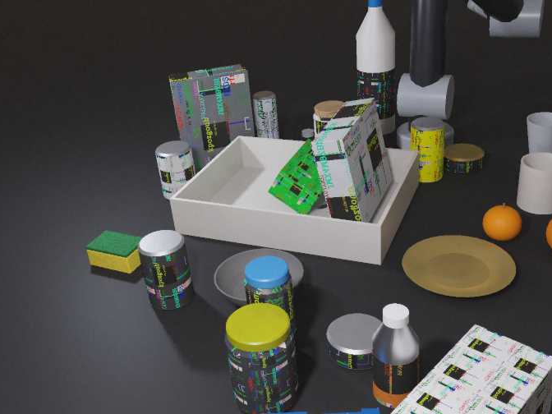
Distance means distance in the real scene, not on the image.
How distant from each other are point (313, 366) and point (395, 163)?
557 mm

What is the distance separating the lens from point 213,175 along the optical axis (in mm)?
1335

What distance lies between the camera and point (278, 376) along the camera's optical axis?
30.89 inches

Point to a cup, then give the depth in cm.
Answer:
(545,134), 134.0 cm

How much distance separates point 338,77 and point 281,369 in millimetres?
1331

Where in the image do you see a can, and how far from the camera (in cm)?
(166, 269), 98.6 cm

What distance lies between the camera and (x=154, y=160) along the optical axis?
1.545 m

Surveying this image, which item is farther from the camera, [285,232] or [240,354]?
[285,232]

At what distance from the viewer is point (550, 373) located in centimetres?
74.1

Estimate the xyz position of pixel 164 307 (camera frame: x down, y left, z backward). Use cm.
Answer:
(16.0, 17.7, -102.0)

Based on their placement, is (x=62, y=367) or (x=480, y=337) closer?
(x=480, y=337)

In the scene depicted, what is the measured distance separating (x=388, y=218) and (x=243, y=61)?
4.125 feet

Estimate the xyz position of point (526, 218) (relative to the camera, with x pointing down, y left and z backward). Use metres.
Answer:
(0.021, -0.450, -1.174)

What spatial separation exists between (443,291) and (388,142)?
0.596 m

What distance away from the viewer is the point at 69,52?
253.9 centimetres

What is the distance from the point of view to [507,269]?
1.024 meters

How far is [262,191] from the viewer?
1349 millimetres

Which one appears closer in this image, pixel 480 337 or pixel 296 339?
pixel 480 337

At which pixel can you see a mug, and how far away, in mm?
[545, 184], 1153 mm

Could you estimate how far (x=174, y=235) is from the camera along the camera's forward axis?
39.94 inches

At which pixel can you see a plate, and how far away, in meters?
(458, 266), 1.058 meters
